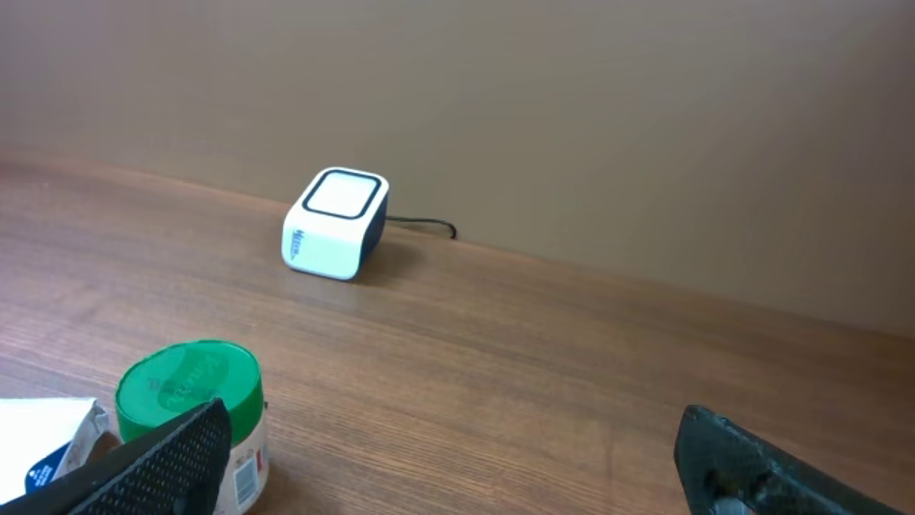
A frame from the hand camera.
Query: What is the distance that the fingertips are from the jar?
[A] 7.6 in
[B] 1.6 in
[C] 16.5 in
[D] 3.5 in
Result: [A]
